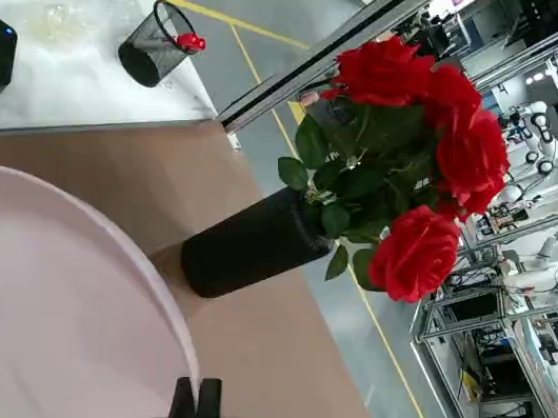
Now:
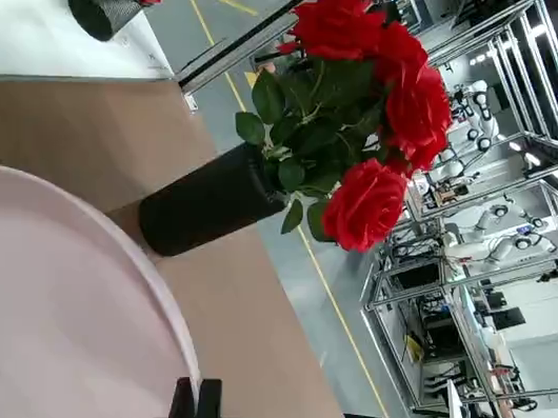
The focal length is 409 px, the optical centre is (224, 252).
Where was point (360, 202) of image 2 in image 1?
[410, 253]
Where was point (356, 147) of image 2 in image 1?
[405, 192]
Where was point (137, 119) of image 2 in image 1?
[181, 161]
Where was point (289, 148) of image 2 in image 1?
[332, 193]
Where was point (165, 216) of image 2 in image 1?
[207, 259]
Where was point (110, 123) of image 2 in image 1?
[154, 167]
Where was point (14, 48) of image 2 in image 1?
[67, 101]
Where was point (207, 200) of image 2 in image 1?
[249, 245]
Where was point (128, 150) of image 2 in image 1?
[172, 191]
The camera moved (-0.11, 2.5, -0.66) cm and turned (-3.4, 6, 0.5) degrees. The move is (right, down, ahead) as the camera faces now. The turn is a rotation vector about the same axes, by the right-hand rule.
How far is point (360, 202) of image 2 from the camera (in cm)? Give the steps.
Same point in image 1: (410, 253)
Lens distortion: small
Corrected for the turn = (410, 253) rotated by (3.4, -6, -0.5) degrees = (361, 228)
Disparity in y = 228 - 202 = 26 px
Pixels from centre = 228 - 252 = -24 px
Depth = (focal length * move down - pixels from centre * move ahead) / disparity = (409 * 2.5 - (-24) * (-0.66)) / 26 = (1022.5 - 15.84) / 26 = 1006.66 / 26 = 38.7 cm
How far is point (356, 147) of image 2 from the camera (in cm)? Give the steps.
Same point in image 1: (405, 192)
Lens distortion: small
Corrected for the turn = (405, 192) rotated by (3.4, -6, -0.5) degrees = (357, 168)
Disparity in y = 168 - 147 = 21 px
Pixels from centre = 168 - 252 = -84 px
Depth = (focal length * move down - pixels from centre * move ahead) / disparity = (409 * 2.5 - (-84) * (-0.66)) / 21 = (1022.5 - 55.44) / 21 = 967.06 / 21 = 46.1 cm
